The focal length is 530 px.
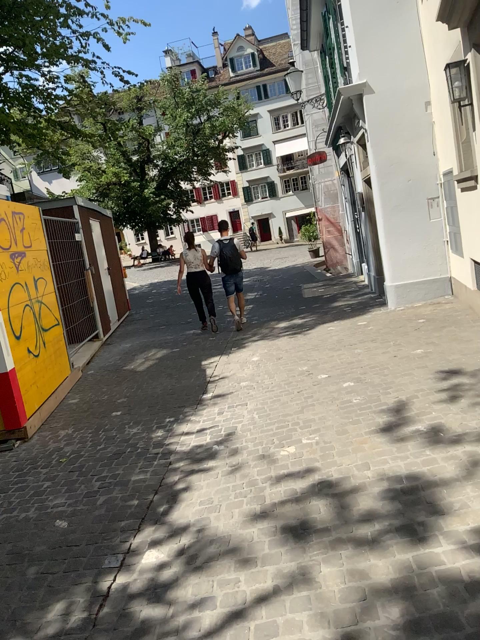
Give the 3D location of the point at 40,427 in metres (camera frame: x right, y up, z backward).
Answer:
(-1.82, -0.99, -4.85)

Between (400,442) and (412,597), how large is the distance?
127cm

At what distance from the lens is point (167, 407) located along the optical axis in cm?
491

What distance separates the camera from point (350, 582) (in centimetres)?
206

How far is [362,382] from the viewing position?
4.31 meters

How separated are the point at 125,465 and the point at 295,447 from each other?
122 centimetres

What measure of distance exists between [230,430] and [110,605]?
1.87 metres

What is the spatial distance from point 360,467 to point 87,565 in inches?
58.8

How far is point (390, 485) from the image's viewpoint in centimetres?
267

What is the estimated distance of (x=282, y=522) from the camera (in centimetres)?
259

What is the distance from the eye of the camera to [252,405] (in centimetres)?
450

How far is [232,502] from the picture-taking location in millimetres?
2910

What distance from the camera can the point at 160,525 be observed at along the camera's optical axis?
2.86 m

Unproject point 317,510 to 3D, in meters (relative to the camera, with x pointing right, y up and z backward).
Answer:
(0.38, -0.94, -2.62)

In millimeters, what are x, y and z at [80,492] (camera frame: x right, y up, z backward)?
(-1032, -1118, -3426)

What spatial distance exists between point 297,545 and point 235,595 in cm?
37

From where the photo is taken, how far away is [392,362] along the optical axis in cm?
461
